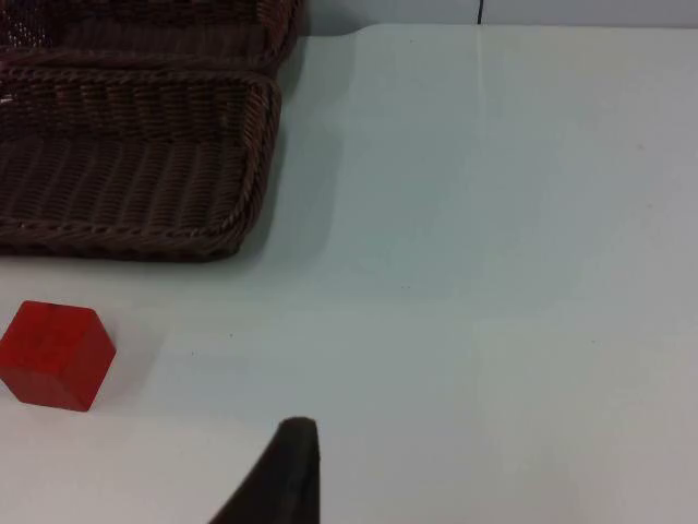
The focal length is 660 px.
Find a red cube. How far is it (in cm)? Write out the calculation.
Location: (55, 355)
Endpoints: (50, 406), (63, 305)
Span in pixels = sqrt((63 - 50)**2 + (406 - 305)**2) = 102 px
Physical span ~ 6.6 cm
Depth = focal length * physical span / span in pixels = 660 * 6.6 / 102 = 42.7 cm
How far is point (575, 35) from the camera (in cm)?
69.7
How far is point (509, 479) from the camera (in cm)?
39.6
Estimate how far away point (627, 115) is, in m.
0.612
